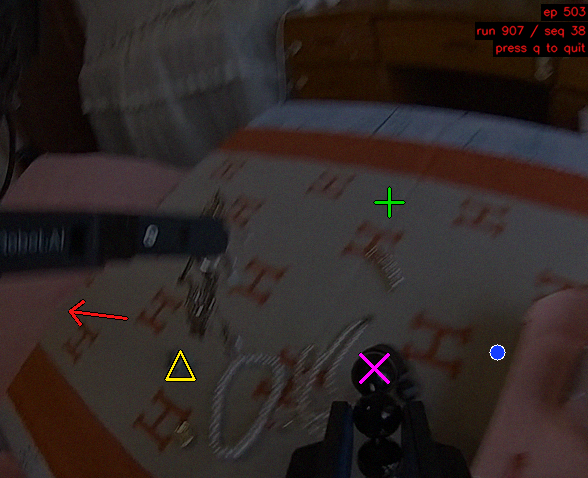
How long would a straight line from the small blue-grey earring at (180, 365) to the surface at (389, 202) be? Roughly 252 mm.
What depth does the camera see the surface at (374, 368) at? Close to 125 mm.
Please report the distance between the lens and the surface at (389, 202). Its depth is about 394 mm.
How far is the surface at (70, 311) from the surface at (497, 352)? It comes to 471 mm.
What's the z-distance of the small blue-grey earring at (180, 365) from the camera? 314 mm or so.
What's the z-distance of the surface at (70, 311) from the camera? I'd estimate 440 mm.
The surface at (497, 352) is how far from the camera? The depth is 240 mm.
